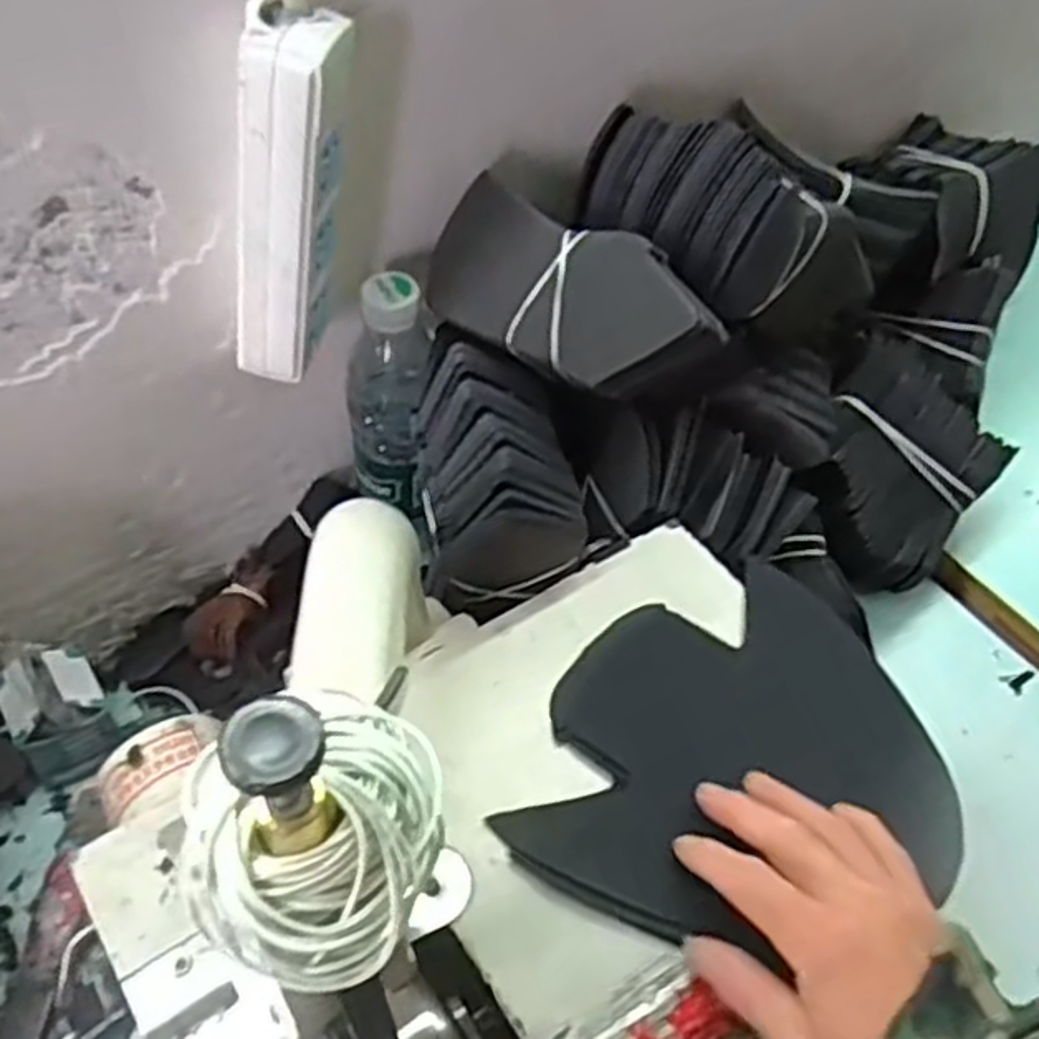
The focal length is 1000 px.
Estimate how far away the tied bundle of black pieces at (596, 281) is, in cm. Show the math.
Edges: (445, 224), (715, 358)
True size: about 16.5 cm
Apparent size = sqrt((715 - 445)^2 + (358 - 224)^2) = 301 px
Depth = focal length * true size / apparent size = 1000 * 16.5 / 301 = 54.8 cm
